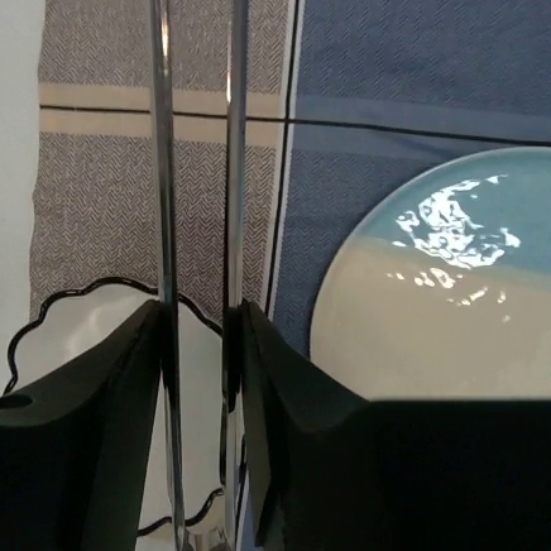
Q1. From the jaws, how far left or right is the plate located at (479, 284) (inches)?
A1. Estimate: 5.6in to the right.

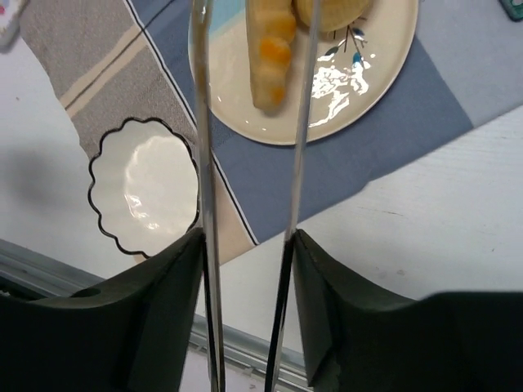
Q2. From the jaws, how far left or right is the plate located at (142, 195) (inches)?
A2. Estimate: 5.1in to the left.

